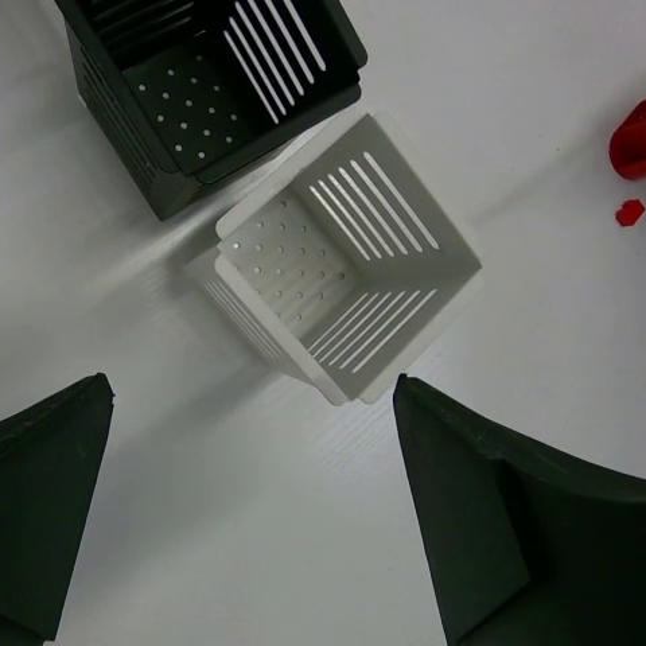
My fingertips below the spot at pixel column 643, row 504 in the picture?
No
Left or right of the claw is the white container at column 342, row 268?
Right
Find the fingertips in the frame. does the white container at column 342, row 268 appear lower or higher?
Higher
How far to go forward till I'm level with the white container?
133 mm
